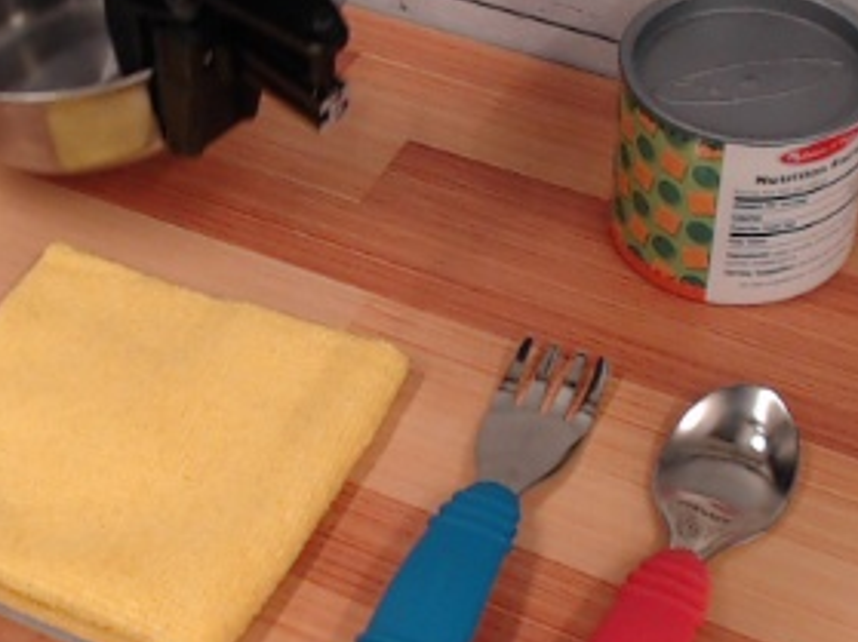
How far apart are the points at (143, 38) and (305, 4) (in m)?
0.06
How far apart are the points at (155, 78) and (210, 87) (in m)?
0.03
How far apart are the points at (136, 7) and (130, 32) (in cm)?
0.7
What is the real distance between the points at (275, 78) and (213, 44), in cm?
1.7
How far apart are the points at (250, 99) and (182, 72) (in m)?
0.04
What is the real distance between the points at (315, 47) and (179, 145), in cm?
7.3
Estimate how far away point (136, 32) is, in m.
0.47
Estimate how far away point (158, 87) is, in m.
0.49
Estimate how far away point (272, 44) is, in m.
0.45
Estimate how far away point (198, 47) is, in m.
0.45
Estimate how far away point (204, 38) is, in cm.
44.9
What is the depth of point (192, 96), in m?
0.47
